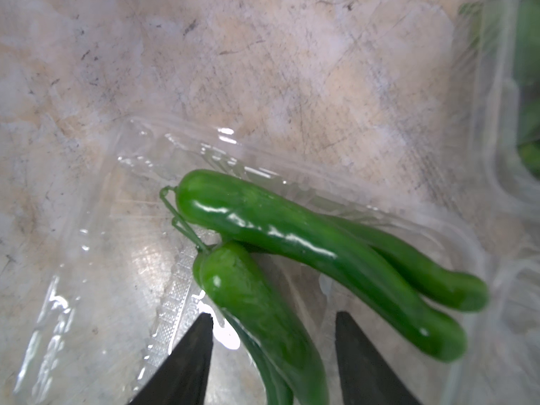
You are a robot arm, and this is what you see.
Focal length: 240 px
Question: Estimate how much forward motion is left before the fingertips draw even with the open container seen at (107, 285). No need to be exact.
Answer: 4 centimetres

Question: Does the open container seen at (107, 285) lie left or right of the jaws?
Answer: left

